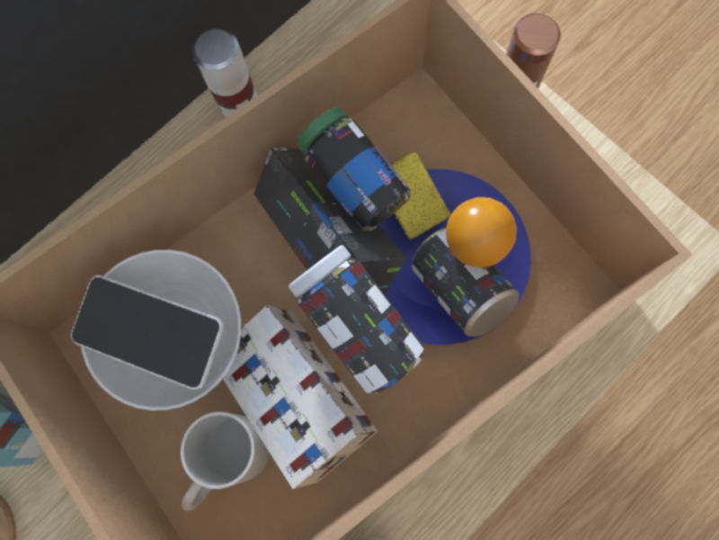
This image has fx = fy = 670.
Range to the jar @ [352, 168]? Answer in a sentence.

The camera is separated from the jar @ [352, 168] by 67.4 cm.

How far does the camera sit from the spot at pixel [437, 283]? Answer in a sentence.

The distance between the lens and the spot at pixel [437, 283] is 74.5 cm.

Let me check the distance from the box @ [295, 398] to the phone @ [147, 332]. Answer in a sentence.

Going straight from the box @ [295, 398] to the phone @ [147, 332] covers 16.5 cm.

Range to the box @ [295, 398]? Answer in a sentence.

The box @ [295, 398] appears at a camera distance of 70.3 cm.

